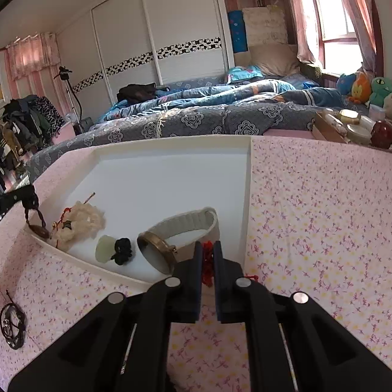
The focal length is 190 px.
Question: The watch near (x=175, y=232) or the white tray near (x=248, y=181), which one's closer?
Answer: the watch

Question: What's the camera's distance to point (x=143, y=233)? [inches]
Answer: about 6.0 in

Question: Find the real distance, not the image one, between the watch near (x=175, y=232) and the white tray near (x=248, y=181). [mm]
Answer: about 111 mm

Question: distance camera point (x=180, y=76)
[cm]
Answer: about 221.3 cm

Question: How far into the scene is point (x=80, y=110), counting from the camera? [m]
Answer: about 2.460 m

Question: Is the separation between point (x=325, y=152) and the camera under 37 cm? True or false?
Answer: true

